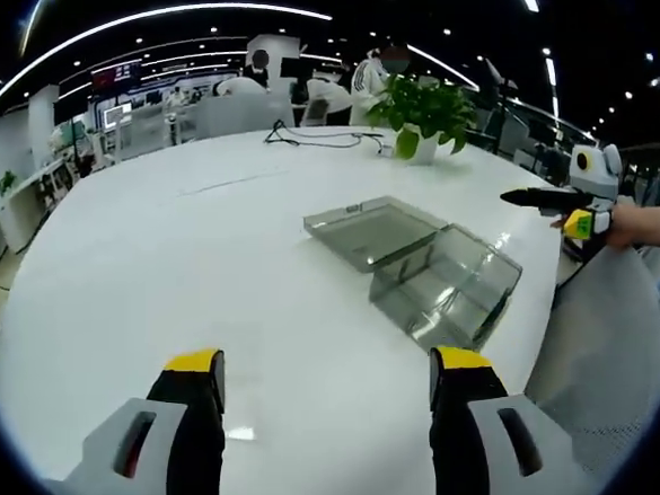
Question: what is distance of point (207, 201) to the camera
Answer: Looks like 37.9 cm.

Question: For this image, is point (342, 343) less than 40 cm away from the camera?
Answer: Yes

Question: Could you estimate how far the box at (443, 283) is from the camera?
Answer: That's 25.6 cm.

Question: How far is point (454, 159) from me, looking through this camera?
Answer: About 86.4 cm.

